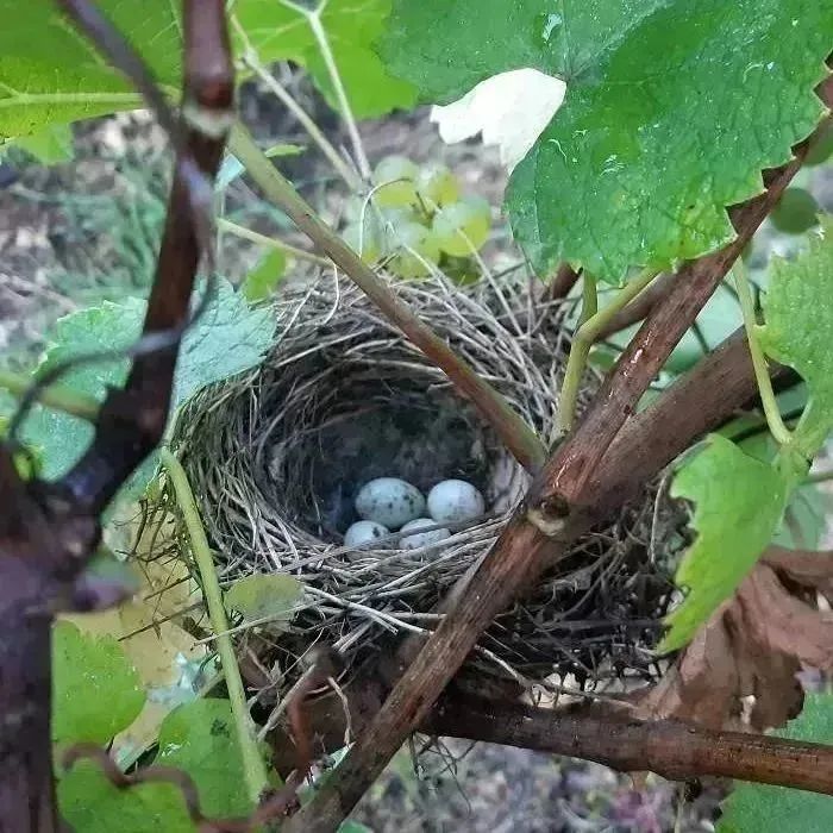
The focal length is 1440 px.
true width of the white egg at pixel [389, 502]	0.6 inches
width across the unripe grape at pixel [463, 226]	0.6 inches
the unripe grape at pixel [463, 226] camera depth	16.1 inches
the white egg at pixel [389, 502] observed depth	17.2 inches
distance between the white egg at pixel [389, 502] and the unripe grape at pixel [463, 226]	3.4 inches
